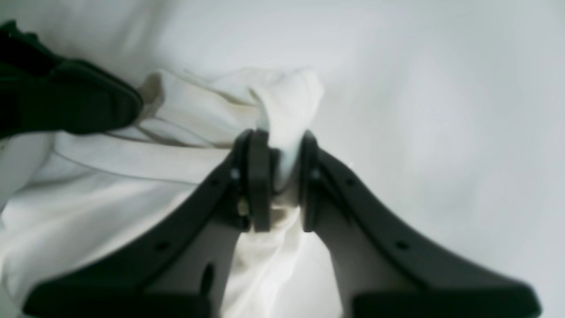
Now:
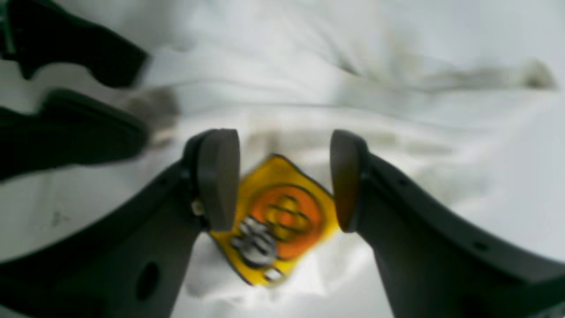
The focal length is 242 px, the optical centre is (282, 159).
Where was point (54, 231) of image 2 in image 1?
out of view
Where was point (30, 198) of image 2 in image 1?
out of view
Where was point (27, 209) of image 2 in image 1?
out of view
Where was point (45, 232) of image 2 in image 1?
out of view
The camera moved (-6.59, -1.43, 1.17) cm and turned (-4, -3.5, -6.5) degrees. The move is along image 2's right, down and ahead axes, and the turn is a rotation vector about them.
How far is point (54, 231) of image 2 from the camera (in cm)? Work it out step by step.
Match in image 1: out of view, so can't triangulate
Estimated depth ≈ 22.8 cm
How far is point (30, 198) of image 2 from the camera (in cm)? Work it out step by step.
Match in image 1: out of view, so can't triangulate
Estimated depth ≈ 23.2 cm
